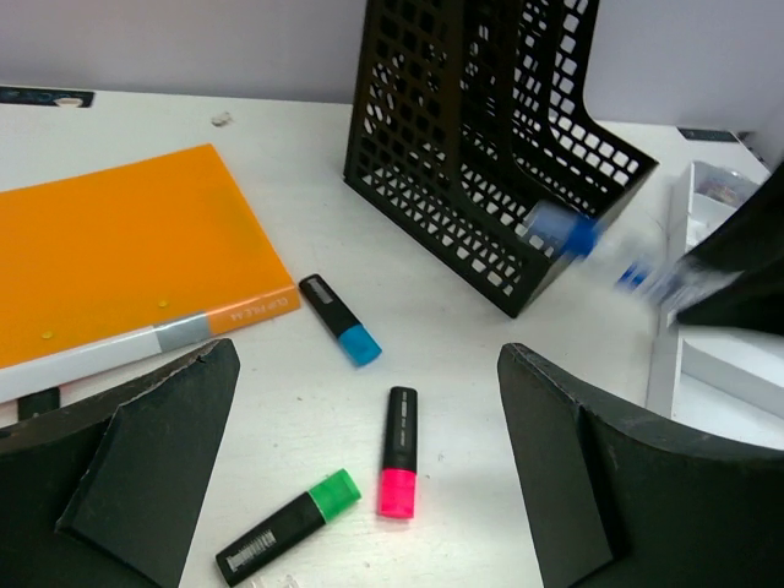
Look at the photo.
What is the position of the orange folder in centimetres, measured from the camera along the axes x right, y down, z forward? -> (-23.8, -3.7, 43.7)
